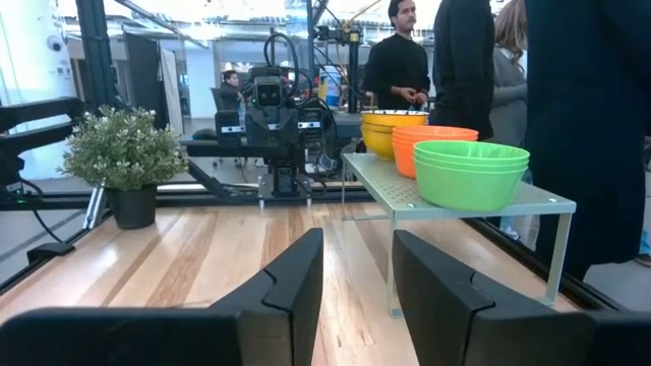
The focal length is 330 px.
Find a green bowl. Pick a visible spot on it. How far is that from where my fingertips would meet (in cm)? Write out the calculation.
Where the fingertips would meet: at (359, 242), depth ≈ 10.9 cm
Green bowl: at (455, 188), depth ≈ 34.9 cm
Forward = object depth - fingertip depth = 34.9 - 10.9 = 24.0 cm
Right of the fingertips ≈ 12.5 cm
Down from the fingertips ≈ -1.6 cm
Straight-line distance = √(forward² + right² + down²) = √(24.0² + 12.5² + (-1.6)²) = 27.1 cm
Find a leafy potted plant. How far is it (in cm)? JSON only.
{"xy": [125, 157], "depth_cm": 54.4}
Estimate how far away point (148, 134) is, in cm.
56.3
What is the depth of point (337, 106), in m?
1.71
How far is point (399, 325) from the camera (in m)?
0.38
